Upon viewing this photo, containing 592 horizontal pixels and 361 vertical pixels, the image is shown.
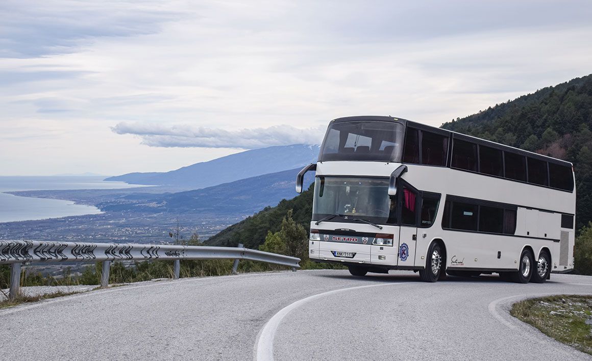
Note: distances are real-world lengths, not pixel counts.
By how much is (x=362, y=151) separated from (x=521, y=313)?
6474mm

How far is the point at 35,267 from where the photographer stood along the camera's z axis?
1264 cm

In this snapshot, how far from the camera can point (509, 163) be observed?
766 inches

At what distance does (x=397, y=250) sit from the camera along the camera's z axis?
51.5 ft

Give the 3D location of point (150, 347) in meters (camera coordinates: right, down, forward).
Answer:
(-1.41, 1.62, 6.33)

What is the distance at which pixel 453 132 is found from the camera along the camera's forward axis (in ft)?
58.5

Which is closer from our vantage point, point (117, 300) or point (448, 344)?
point (448, 344)

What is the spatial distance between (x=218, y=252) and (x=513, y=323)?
8.28m

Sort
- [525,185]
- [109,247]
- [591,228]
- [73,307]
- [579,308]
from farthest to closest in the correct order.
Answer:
1. [591,228]
2. [525,185]
3. [579,308]
4. [109,247]
5. [73,307]

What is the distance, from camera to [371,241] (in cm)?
1586

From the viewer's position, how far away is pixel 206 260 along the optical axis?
57.6 ft

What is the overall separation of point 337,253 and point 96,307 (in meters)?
8.16

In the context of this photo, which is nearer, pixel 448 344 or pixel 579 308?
pixel 448 344

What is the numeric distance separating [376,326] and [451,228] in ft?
31.7

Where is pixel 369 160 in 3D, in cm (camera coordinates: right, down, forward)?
(182, -50, 1614)

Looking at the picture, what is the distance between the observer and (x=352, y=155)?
646 inches

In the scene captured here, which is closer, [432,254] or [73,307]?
[73,307]

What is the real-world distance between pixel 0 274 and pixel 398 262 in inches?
345

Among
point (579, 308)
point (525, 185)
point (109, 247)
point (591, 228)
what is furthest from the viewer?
point (591, 228)

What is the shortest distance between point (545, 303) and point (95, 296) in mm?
9691

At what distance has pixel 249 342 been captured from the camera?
268 inches

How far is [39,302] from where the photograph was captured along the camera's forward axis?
944 cm

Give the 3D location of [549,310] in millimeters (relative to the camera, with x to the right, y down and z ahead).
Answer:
(5205, 2668, 13430)
